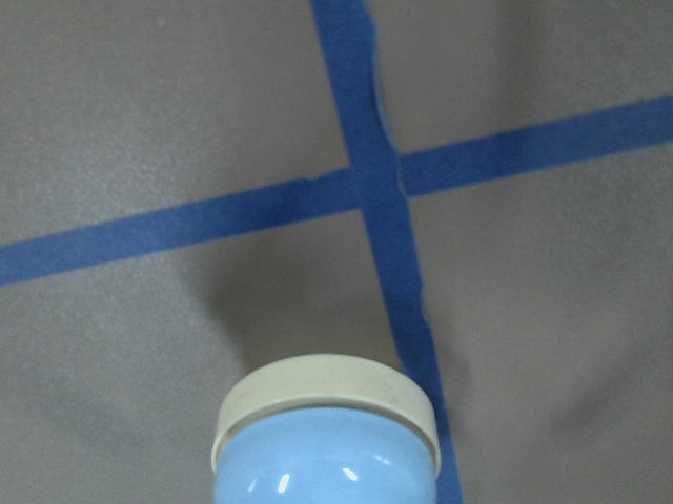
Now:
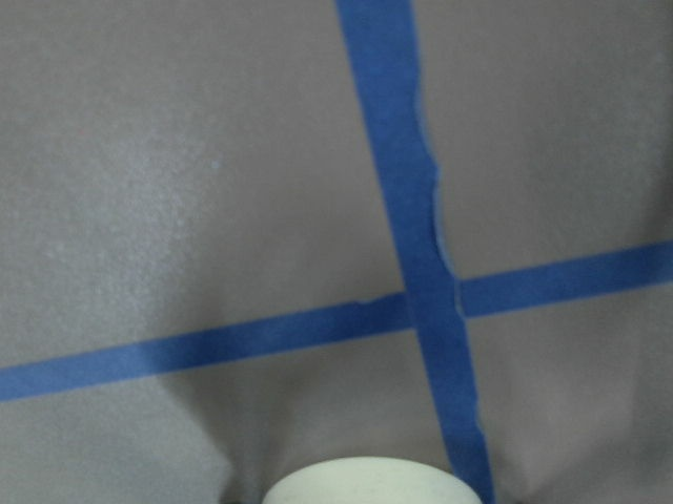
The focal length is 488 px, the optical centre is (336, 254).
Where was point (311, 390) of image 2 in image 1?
[266, 287]
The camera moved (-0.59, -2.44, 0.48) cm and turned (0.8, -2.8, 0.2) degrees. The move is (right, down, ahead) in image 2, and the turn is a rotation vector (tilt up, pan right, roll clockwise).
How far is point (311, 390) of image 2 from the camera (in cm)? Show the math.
In image 1: (266, 287)
Lens distortion: small
Without the rotation = (266, 287) rotated by (-0.8, 2.8, -0.2) degrees = (290, 294)
Disparity in y = 294 - 390 = -96 px
Pixels from centre = 294 - 254 = 40 px
Depth = (focal length * move down - pixels from centre * move ahead) / disparity = (488 * (-2.44) - 40 * 0.48) / (-96) = (-1190.72 - 19.2) / (-96) = -1209.92 / (-96) = 12.6 cm
